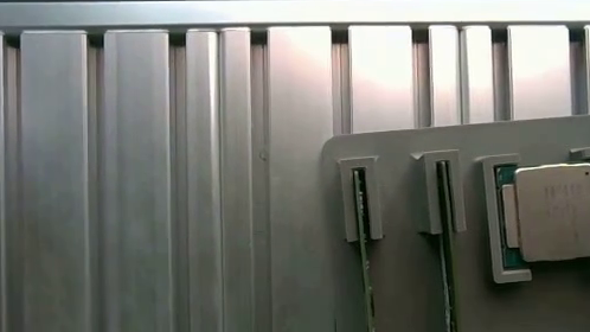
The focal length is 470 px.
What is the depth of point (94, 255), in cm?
22.3
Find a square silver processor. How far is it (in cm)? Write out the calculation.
Location: (558, 200)
Opposite edges: (556, 165), (563, 260)
Span in the image = √((563 - 556)² + (260 - 165)²) = 95 px
True span ≈ 4.3 cm
Depth = focal length × true span / span in the image = 470 × 4.3 / 95 = 21.3 cm
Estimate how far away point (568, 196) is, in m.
0.210
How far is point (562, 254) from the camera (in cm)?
20.9
